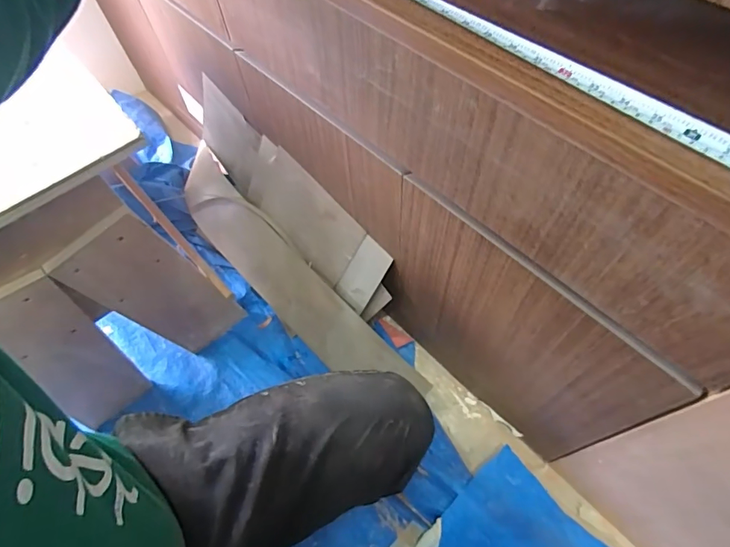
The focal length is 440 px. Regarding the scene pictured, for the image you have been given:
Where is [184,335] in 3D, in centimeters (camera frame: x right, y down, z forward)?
(-36.6, 12.5, 88.9)

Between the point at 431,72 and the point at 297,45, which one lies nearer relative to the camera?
the point at 431,72

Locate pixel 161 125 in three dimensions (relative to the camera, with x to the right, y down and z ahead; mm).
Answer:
(-588, -426, 1264)

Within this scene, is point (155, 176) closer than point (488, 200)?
No

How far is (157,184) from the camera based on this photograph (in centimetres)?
109.1

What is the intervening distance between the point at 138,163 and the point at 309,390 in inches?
35.93

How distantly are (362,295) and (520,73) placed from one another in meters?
0.56

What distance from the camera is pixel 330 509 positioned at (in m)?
0.55

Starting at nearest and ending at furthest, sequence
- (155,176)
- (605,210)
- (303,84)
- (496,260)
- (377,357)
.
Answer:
(605,210) → (496,260) → (303,84) → (377,357) → (155,176)

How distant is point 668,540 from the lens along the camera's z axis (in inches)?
25.37

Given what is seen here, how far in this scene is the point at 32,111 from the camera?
574mm

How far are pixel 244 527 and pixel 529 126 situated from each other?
1.607 feet

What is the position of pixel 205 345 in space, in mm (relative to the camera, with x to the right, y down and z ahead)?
(-350, 157, 959)

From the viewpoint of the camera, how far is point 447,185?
19.67 inches

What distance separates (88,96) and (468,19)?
0.50m

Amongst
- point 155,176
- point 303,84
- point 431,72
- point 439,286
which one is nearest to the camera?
point 431,72

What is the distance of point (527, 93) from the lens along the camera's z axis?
0.34m

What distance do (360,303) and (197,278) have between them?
1.014 feet

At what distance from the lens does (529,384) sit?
661 mm

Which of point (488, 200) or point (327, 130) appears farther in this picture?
point (327, 130)

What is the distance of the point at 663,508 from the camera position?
1.954 ft

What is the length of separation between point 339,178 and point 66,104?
0.39m

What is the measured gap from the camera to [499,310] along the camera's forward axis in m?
0.59
